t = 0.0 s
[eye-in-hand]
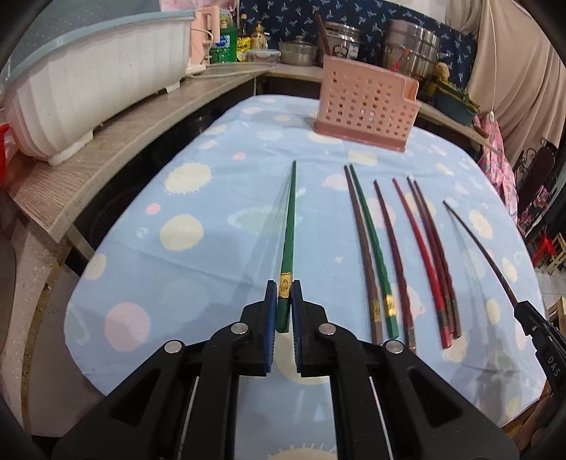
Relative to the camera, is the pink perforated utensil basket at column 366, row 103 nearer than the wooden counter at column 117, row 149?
no

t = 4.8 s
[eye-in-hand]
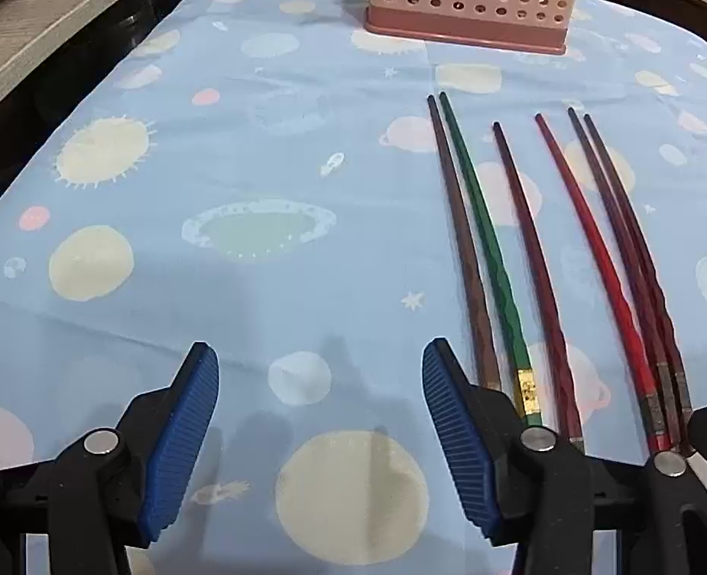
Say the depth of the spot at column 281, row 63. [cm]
31.7

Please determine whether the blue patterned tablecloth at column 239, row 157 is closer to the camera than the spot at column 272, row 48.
yes

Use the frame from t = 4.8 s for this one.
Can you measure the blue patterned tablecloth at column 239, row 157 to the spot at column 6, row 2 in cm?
29.9

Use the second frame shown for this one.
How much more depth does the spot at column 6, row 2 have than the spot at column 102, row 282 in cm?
7.3

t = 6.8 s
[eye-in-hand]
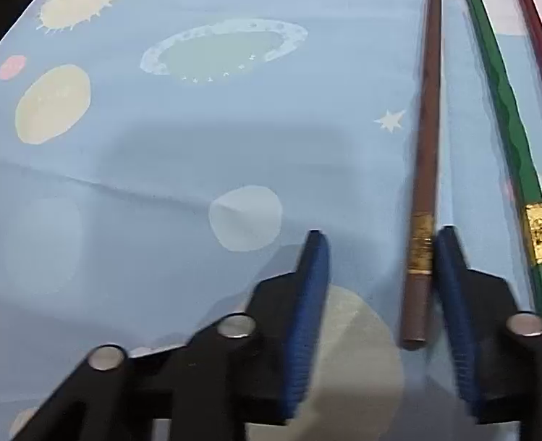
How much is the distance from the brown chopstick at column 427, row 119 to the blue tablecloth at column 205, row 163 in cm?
8.0

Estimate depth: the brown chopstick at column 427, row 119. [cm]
14.5

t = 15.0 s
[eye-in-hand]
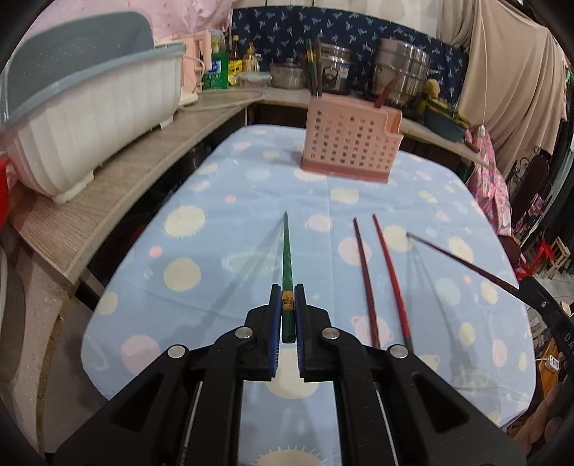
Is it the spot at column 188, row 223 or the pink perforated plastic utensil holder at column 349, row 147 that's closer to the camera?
spot at column 188, row 223

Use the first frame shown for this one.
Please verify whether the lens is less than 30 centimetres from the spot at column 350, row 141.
no

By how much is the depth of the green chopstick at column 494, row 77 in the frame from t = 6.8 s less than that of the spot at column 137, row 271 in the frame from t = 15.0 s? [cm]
8.5

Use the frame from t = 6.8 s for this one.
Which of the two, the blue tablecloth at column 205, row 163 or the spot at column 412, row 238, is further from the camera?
blue tablecloth at column 205, row 163

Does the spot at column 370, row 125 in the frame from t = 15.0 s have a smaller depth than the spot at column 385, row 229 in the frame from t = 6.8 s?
no

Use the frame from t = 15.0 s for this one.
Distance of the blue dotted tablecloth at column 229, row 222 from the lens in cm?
30.2

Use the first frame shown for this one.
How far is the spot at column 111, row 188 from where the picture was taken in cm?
47.3

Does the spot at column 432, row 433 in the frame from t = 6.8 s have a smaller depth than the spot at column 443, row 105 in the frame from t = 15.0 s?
yes

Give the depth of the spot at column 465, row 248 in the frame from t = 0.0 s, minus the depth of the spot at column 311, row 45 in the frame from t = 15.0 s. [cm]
-3.5

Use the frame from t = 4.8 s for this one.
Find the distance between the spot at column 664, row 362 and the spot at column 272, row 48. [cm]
34.1

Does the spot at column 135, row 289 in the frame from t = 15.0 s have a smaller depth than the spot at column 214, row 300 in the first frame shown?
no

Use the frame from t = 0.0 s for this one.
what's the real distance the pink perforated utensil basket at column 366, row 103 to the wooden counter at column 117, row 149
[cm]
38.0

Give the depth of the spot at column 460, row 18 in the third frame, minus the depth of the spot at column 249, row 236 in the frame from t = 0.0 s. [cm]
-4.5

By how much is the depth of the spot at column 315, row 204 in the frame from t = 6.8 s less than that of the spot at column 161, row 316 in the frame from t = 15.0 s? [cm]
5.6

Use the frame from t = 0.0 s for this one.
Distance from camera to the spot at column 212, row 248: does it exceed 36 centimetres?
no

